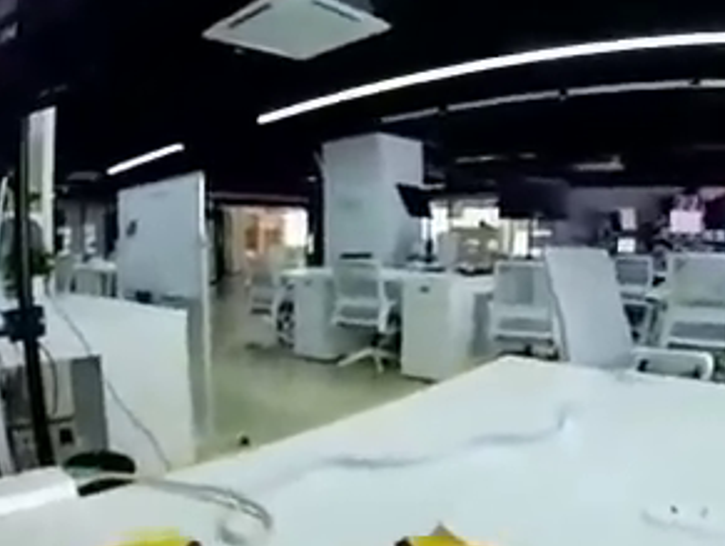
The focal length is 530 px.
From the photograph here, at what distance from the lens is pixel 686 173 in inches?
185.14

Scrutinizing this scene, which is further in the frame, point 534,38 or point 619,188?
point 619,188

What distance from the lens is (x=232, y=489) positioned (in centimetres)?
50.6

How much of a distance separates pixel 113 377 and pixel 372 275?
8.159ft

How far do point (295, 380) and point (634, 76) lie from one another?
4.18m

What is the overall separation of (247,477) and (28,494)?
242mm

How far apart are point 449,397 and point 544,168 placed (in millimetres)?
4923

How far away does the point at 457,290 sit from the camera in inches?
147.50

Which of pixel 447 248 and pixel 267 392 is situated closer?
pixel 267 392

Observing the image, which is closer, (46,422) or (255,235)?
(46,422)

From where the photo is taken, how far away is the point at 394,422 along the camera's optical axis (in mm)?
747

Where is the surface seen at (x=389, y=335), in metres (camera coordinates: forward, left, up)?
(4.081, -0.217, -0.483)

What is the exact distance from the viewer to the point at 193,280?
235.7cm

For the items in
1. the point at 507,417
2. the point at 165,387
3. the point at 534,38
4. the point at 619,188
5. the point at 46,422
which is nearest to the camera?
the point at 507,417

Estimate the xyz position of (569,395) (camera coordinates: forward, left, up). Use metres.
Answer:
(0.868, -0.373, -0.210)

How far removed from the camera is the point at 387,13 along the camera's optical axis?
133.54 inches

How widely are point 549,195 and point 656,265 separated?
1.73 meters

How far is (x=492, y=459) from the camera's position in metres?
0.60

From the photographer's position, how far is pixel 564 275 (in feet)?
4.54

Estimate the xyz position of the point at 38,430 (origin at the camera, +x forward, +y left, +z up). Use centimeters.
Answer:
(91.6, 67.5, -32.7)

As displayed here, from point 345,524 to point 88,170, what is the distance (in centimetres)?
497.1

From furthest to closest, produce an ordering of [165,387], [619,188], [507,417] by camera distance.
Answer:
[619,188]
[165,387]
[507,417]

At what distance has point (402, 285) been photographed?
3.92m
